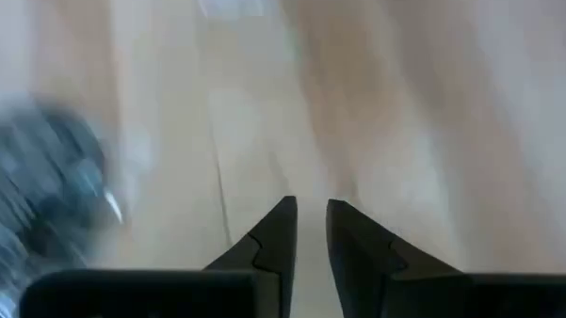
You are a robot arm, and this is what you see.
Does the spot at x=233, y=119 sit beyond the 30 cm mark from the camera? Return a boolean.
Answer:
False
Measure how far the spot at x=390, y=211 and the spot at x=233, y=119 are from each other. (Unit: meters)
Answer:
Best guess: 0.079 m.
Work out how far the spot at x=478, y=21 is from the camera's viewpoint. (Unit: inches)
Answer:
It's roughly 5.5 in from the lens.
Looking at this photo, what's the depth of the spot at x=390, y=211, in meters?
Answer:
Looks like 0.124 m.
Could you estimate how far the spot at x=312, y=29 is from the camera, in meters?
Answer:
Roughly 0.146 m from the viewpoint.
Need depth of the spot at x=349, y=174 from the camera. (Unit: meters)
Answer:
Approximately 0.129 m.
